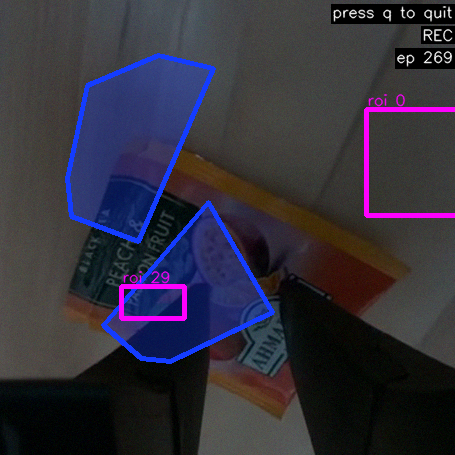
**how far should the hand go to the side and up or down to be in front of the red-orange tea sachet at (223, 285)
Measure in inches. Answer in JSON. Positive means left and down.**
{"left_in": 0.3, "down_in": -0.3}

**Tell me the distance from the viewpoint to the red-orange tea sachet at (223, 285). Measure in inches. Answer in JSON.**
{"value_in": 4.0}

